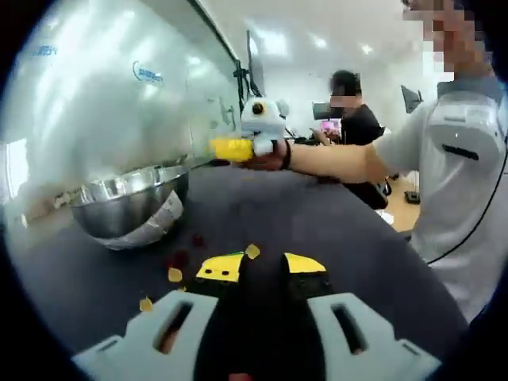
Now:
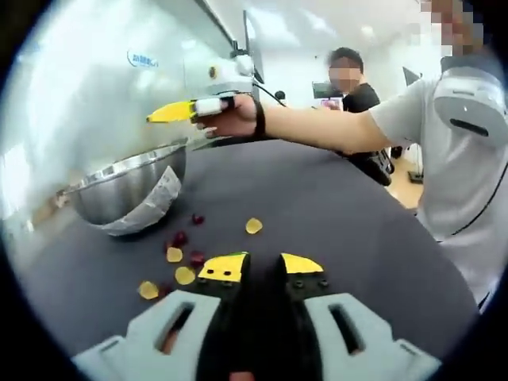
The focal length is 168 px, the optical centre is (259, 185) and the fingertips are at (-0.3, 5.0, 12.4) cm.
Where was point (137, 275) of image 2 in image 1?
[137, 290]
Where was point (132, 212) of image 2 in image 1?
[135, 231]
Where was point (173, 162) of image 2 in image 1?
[177, 186]
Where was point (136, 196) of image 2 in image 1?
[140, 216]
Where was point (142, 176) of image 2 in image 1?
[147, 199]
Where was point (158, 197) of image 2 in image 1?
[162, 219]
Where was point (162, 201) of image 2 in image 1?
[165, 222]
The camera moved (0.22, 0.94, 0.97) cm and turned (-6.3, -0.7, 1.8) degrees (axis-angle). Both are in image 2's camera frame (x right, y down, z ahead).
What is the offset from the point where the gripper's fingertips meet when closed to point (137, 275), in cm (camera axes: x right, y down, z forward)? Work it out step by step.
In image 1: (137, 290)
Lens distortion: too large to triangulate
Depth by eye: about 11.5 cm
Right of the camera: about -12.1 cm
Down from the camera: about 9.0 cm
From the fingertips = (right, down, depth) - fingertips = (-12.1, 9.0, 11.5) - (-0.3, 5.0, 12.4) = (-11.8, 4.0, -0.9) cm
Between the fingers? no
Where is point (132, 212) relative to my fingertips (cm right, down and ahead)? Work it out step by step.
In image 1: (135, 231)
Lens distortion: too large to triangulate
Depth by eye: about 13.2 cm
Right of the camera: about -12.8 cm
Down from the camera: about 2.8 cm
From the fingertips = (right, down, depth) - fingertips = (-12.8, 2.8, 13.2) - (-0.3, 5.0, 12.4) = (-12.5, -2.2, 0.8) cm
Between the fingers? no
